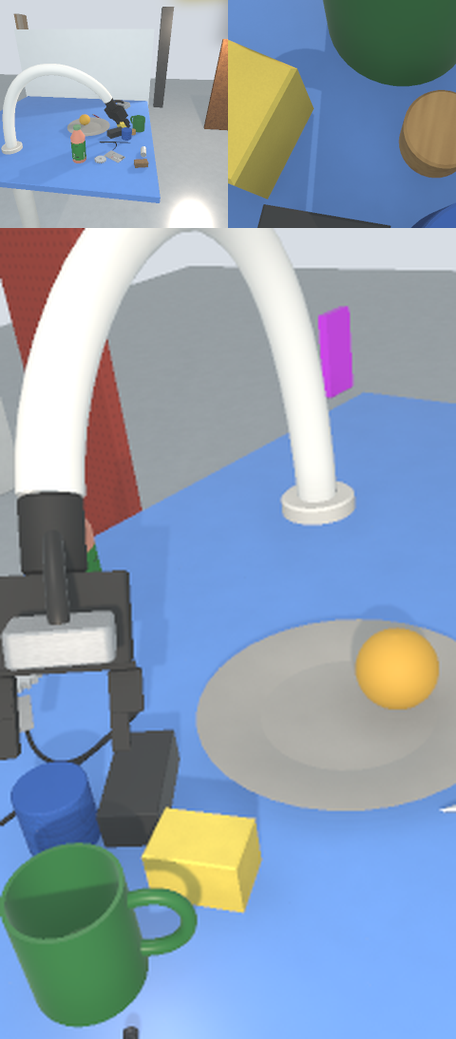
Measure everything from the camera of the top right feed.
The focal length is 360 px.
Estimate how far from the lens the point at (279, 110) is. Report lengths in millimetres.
around 134 mm
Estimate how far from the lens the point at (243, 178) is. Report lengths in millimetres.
around 127 mm
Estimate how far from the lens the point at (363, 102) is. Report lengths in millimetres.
around 173 mm
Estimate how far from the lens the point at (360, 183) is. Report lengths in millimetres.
around 161 mm
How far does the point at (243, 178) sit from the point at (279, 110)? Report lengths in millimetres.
around 26 mm
